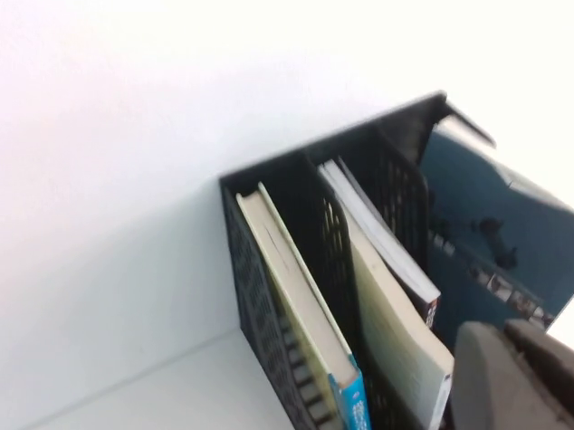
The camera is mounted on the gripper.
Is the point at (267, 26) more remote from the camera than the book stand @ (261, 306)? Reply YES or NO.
NO

